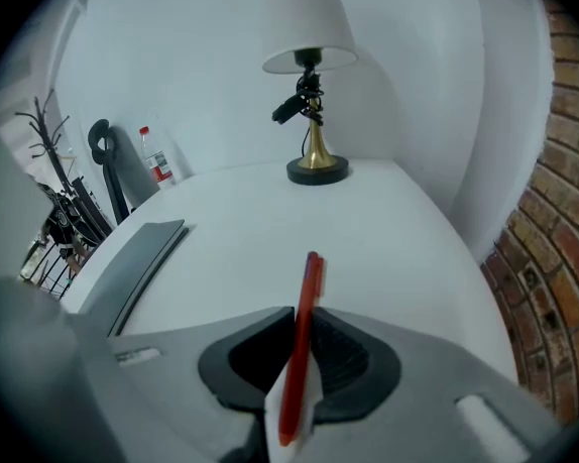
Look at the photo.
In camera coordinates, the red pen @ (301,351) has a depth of 9 centimetres.
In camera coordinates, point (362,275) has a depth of 13 centimetres.
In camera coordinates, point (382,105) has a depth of 25 centimetres.
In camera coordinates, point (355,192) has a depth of 23 centimetres.
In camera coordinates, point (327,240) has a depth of 16 centimetres.
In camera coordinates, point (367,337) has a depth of 6 centimetres.
